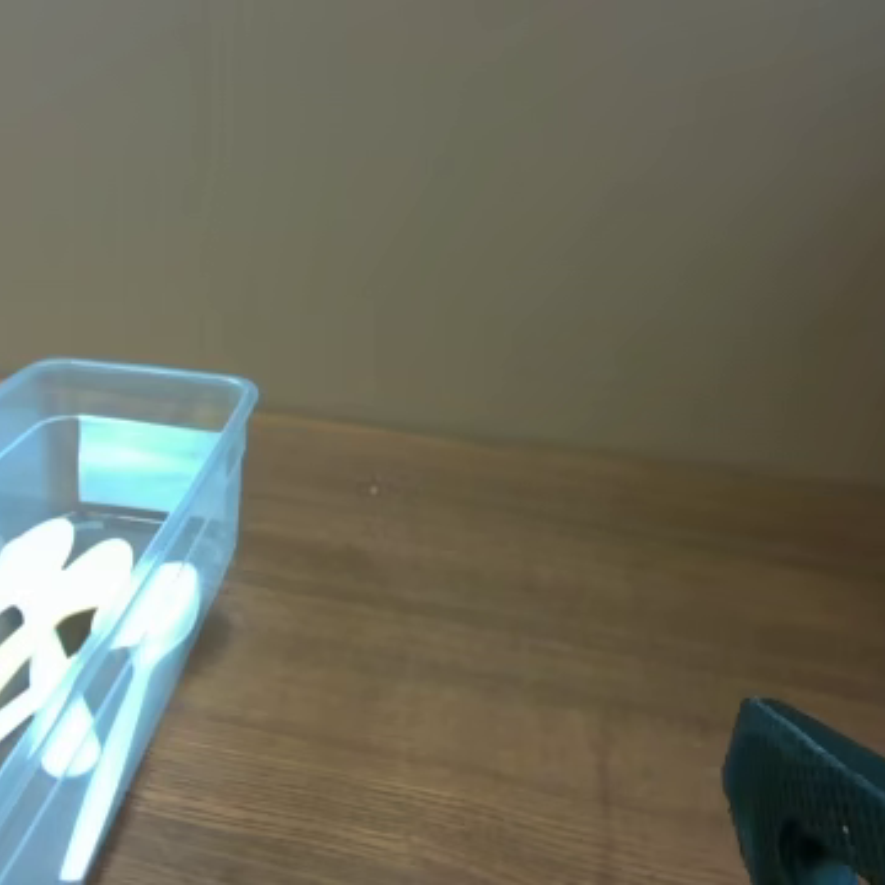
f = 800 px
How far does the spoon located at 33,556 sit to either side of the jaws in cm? About 15.9 cm left.
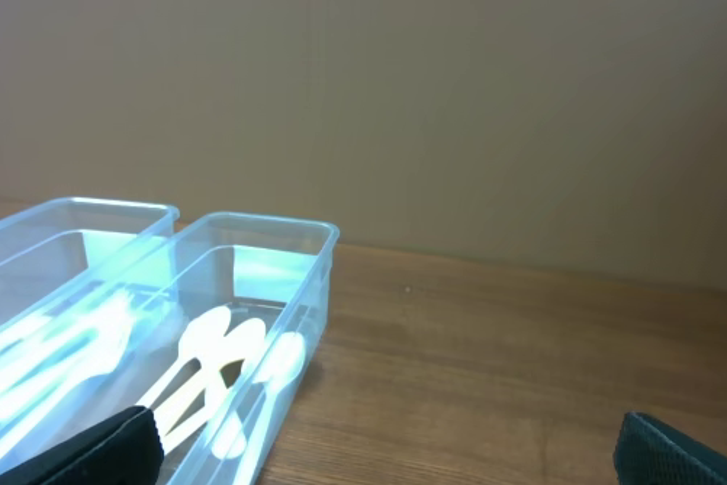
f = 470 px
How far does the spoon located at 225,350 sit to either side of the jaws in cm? About 13.4 cm left.
